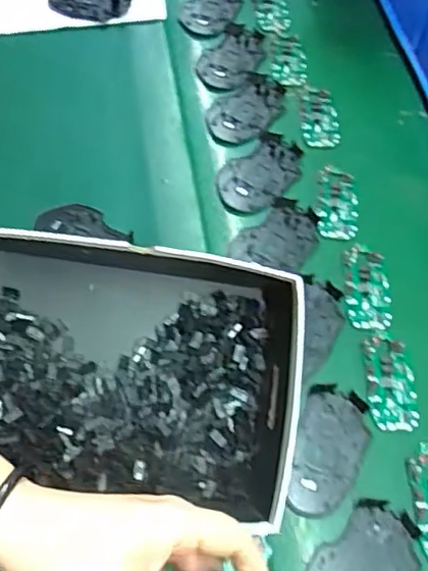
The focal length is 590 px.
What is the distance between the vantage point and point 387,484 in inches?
20.51

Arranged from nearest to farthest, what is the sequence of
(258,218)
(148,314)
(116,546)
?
(116,546)
(148,314)
(258,218)

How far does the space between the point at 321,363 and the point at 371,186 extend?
0.831 ft

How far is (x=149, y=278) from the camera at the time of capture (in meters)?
0.511

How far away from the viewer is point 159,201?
671mm

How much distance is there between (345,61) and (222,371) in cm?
48.7

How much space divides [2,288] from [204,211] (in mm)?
255

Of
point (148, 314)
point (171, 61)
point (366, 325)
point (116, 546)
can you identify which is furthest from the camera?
point (171, 61)

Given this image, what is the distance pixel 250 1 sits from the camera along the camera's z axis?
0.821 meters

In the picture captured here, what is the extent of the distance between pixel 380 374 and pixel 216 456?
0.600ft

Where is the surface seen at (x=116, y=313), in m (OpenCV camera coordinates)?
(-0.083, 0.024, 0.502)

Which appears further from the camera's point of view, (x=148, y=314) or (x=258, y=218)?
(x=258, y=218)

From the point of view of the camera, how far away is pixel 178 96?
74.4 centimetres

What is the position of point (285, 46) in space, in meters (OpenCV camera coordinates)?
(0.095, -0.317, 0.788)

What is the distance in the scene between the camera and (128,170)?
698 millimetres

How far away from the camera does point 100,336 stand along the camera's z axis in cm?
49.8

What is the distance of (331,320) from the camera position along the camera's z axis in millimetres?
601

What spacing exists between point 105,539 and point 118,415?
0.216 meters

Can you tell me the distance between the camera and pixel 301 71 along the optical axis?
2.516 feet

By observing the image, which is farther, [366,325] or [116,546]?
[366,325]

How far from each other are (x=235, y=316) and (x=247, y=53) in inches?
17.06

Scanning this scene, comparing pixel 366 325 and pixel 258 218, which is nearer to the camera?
pixel 366 325

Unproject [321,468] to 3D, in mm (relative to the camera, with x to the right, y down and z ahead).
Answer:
(95, 162, 529)
